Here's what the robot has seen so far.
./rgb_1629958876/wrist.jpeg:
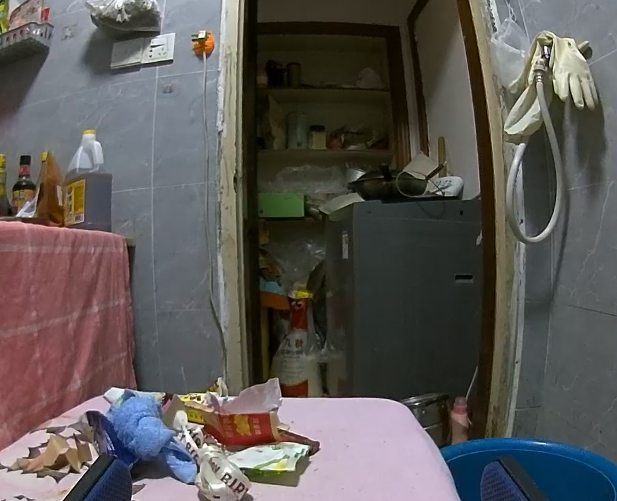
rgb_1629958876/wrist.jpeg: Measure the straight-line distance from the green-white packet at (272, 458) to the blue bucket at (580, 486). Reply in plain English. Best guess: 42.8 cm.
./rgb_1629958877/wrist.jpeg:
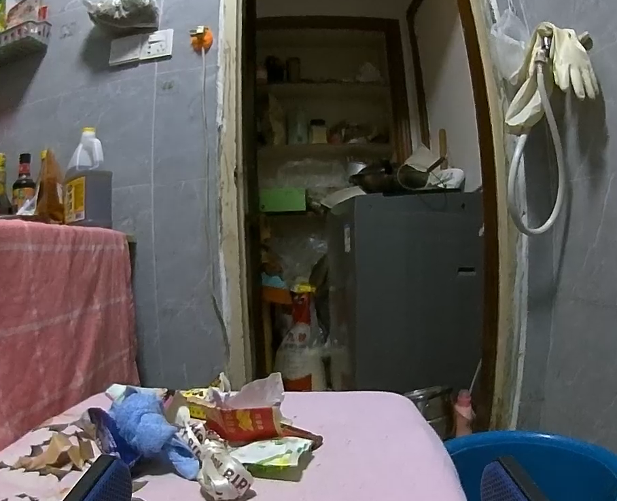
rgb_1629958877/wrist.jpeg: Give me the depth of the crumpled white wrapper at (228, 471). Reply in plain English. Maybe 26.9 cm.
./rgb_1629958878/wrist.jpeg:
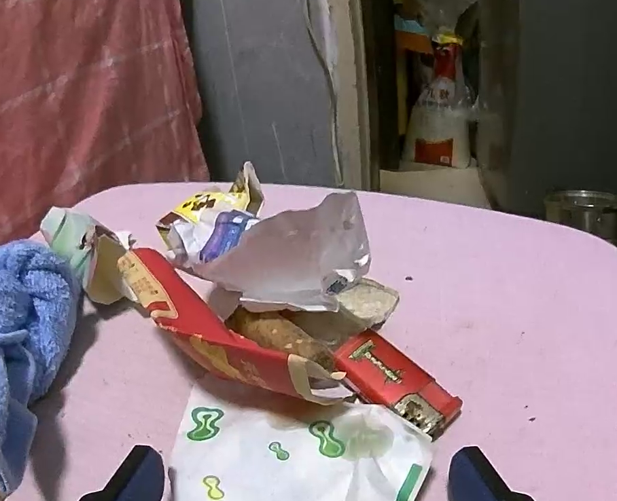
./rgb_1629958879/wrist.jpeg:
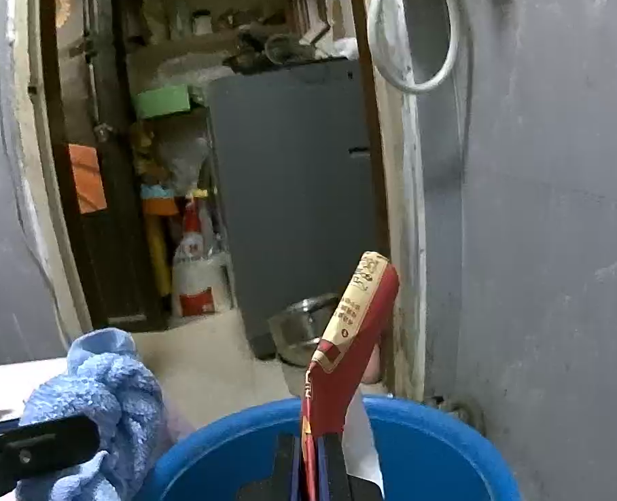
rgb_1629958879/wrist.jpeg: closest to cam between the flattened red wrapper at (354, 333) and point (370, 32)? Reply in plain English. The flattened red wrapper at (354, 333), it seems.
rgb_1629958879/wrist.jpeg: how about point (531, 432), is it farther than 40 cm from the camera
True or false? True.
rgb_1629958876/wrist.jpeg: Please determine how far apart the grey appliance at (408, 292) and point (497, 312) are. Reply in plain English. Roughly 37.5 cm in a straight line.
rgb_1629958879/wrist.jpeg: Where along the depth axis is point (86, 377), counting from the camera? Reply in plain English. It's about 16.4 cm away.
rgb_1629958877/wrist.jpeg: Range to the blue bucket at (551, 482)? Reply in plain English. Estimated at 45.3 cm.
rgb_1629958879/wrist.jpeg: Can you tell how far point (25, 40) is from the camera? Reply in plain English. About 61.7 cm.
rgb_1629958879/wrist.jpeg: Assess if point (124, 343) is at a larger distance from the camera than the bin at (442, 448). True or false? False.
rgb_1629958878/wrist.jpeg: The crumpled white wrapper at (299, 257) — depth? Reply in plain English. It's 13.8 cm away.
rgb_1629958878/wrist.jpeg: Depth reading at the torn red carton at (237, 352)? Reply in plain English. Maybe 10.9 cm.
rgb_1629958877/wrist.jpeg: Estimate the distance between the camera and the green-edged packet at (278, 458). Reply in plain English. It's roughly 31.5 cm from the lens.
